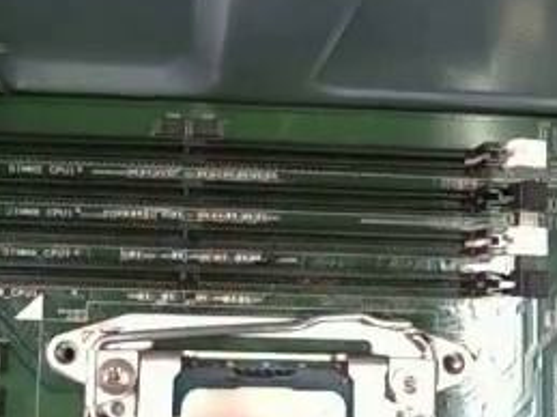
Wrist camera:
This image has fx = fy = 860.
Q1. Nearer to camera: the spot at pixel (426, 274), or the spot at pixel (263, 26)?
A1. spot at pixel (263, 26)

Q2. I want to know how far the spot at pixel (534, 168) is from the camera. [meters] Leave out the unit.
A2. 0.206

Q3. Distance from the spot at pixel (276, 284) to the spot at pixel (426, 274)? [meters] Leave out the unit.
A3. 0.037

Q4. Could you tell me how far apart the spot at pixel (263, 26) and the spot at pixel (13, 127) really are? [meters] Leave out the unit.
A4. 0.077

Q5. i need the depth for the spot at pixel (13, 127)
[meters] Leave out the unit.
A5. 0.209

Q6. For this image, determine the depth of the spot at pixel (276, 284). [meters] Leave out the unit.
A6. 0.211

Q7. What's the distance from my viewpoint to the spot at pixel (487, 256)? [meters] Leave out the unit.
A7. 0.212

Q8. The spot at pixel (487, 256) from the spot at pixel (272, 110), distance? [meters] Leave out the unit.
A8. 0.064

